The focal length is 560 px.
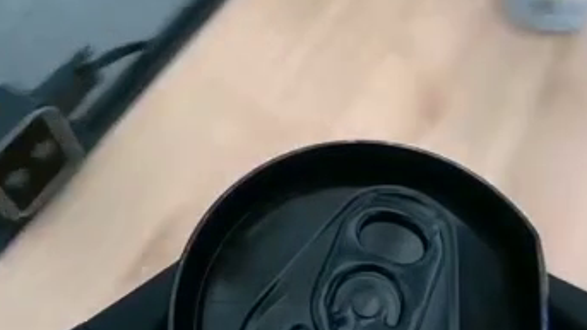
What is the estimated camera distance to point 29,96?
9.83 inches

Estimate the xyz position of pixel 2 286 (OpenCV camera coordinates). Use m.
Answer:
(-0.133, 0.056, 0.251)

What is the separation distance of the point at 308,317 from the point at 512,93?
28.1 centimetres

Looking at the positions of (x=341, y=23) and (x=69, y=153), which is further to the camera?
(x=341, y=23)

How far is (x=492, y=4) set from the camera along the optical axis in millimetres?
358

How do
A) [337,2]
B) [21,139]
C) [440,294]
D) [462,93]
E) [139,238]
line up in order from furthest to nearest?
[337,2] > [462,93] > [139,238] > [21,139] > [440,294]

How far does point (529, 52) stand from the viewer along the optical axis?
33.8 cm

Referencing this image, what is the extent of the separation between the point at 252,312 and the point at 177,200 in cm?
20.4

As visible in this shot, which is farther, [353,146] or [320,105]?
[320,105]

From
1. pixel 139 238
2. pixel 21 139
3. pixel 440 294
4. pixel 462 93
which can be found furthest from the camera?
pixel 462 93

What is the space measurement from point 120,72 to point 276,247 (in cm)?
25.7

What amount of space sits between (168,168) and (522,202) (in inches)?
7.26

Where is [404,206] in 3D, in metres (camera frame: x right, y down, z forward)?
(0.017, 0.006, 0.084)

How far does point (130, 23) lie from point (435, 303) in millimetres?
1486

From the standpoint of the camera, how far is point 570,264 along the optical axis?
10.48 inches

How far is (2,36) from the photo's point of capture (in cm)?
140.4

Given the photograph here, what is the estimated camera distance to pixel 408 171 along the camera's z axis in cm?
8.7

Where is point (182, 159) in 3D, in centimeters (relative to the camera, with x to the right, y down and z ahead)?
(-5.8, -0.2, 29.0)

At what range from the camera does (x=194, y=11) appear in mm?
345

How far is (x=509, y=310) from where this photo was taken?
7.9 centimetres

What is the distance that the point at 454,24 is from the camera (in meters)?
0.347

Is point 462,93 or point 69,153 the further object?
point 462,93

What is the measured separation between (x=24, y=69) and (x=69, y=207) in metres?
1.232
